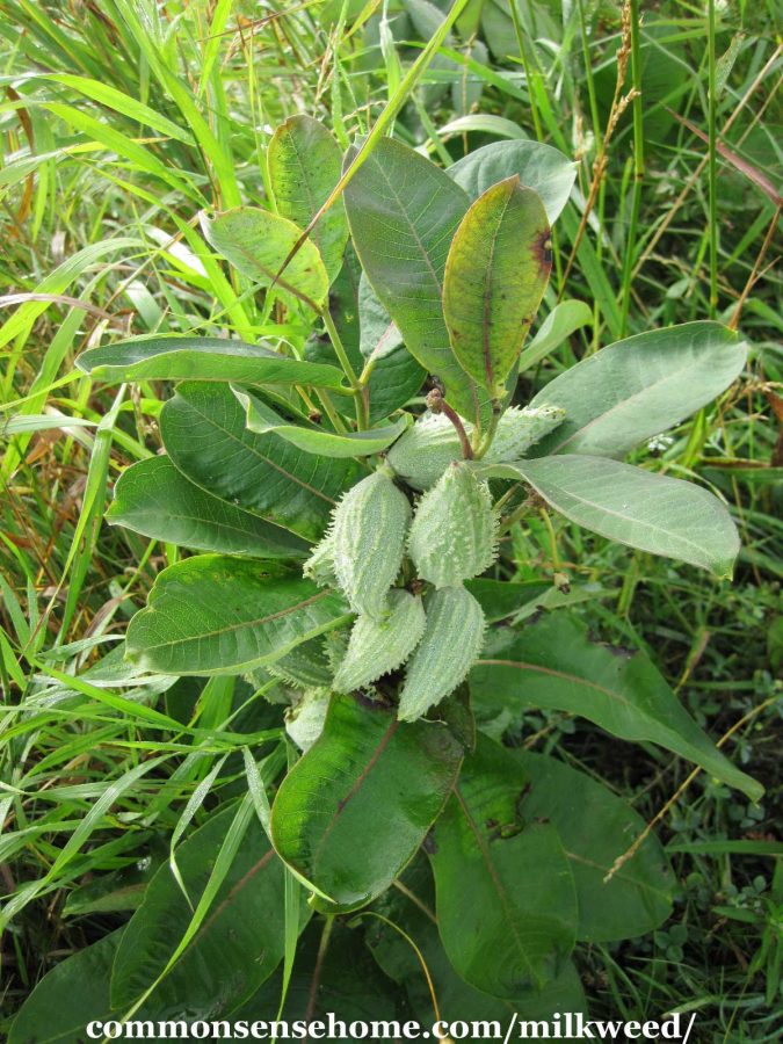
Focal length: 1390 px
How far does the green leaf at 595,689 extend at its longest? Roughly is fine.
~17 cm
To pick up the leaf with brown spot at 497,280, how wide is it across? Roughly is fine.
~4 cm
What distance separates the green leaf at 595,689 from the camera? Roughly is fine.
~78 cm
Compute the depth of the leaf with brown spot at 497,280 in camera coordinates. Roughly is fine.
~58 cm
